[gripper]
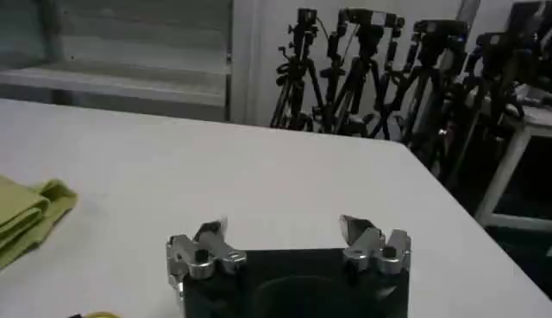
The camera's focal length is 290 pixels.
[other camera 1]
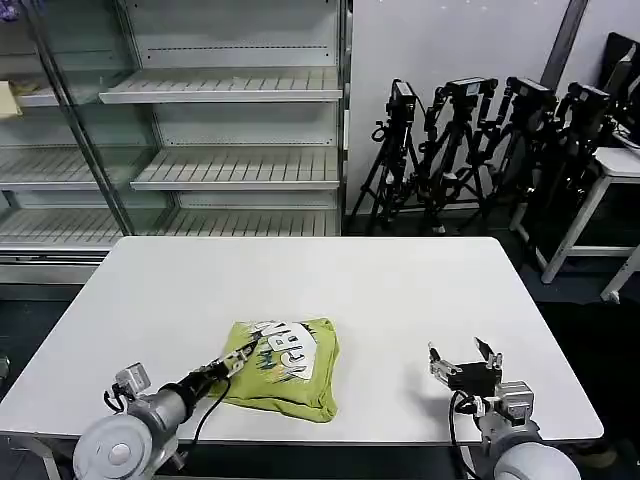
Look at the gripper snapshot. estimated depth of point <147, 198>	36.8 cm.
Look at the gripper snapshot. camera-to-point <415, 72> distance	121.0 cm.
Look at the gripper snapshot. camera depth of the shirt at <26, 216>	27.1 cm.
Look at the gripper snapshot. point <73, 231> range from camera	30.3 cm.
